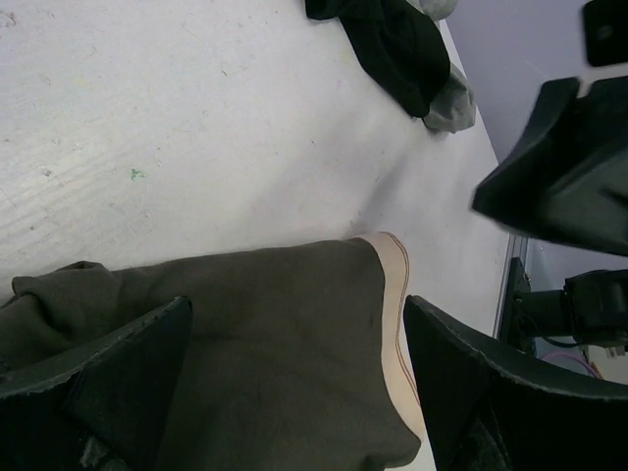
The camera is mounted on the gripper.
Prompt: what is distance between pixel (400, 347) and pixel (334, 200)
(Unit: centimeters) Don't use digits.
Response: Twelve centimetres.

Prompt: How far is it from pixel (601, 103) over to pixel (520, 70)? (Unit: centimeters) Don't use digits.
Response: Forty-seven centimetres.

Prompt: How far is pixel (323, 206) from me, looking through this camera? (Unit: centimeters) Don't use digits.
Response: Twenty-six centimetres.

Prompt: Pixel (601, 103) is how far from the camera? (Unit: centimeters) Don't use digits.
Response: Twenty-two centimetres.

